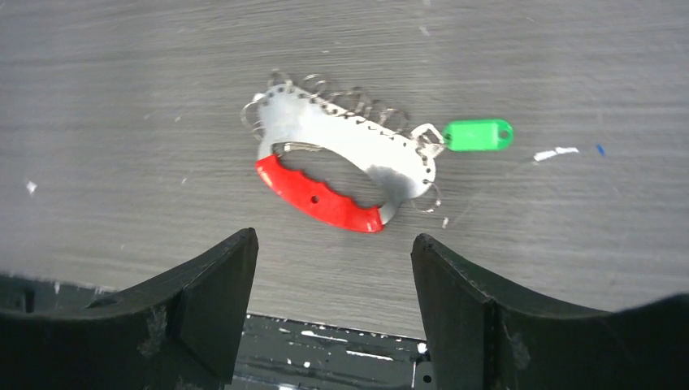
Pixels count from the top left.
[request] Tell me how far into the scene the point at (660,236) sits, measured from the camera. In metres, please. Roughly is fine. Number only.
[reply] 0.24
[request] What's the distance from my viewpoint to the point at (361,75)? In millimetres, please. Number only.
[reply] 275
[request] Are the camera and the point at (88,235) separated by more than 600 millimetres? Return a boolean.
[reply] False
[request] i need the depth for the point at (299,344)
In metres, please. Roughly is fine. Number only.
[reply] 0.31
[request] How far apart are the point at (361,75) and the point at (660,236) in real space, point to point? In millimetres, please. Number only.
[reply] 239
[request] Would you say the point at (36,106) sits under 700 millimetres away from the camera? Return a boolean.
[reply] True
